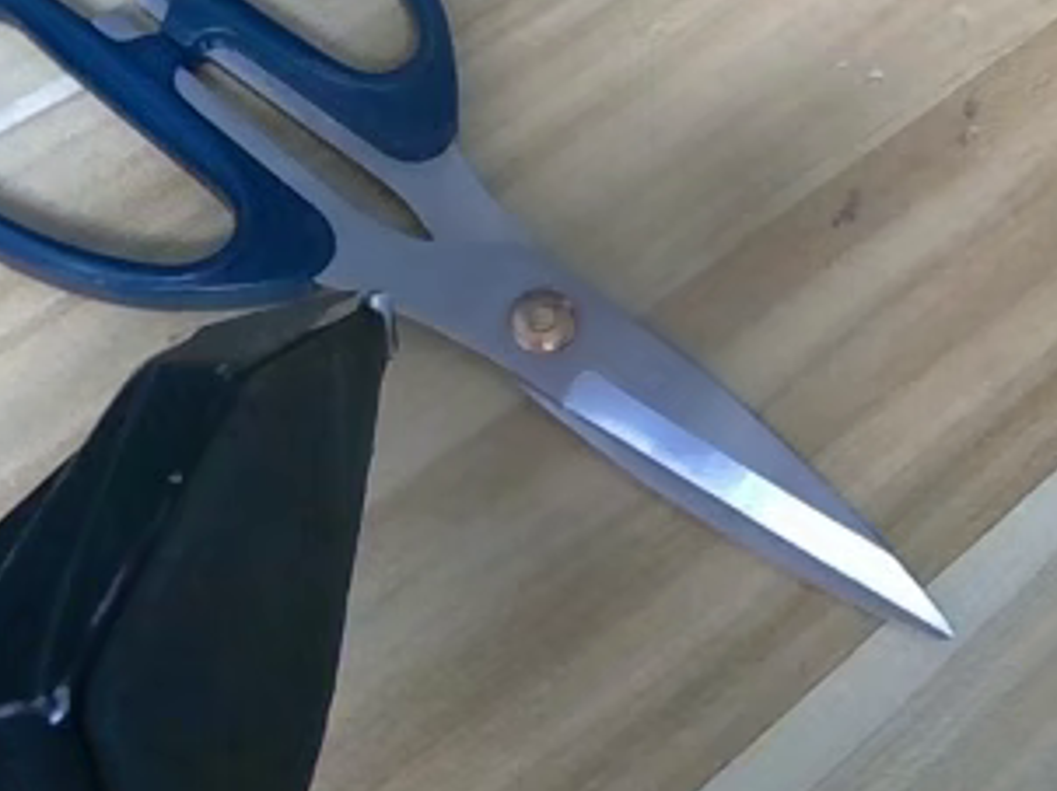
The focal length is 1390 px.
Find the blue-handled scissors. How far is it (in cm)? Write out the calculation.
Pixel: (474, 281)
Edge pixels: (106, 19), (947, 630)
Size in pixels = sqrt((947 - 106)**2 + (630 - 19)**2) = 1040 px
Actual size ~ 15.3 cm
Depth = focal length * actual size / size in pixels = 1390 * 15.3 / 1040 = 20.4 cm
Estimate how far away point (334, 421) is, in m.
0.09
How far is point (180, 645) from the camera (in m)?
0.07
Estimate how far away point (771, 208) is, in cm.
21.9
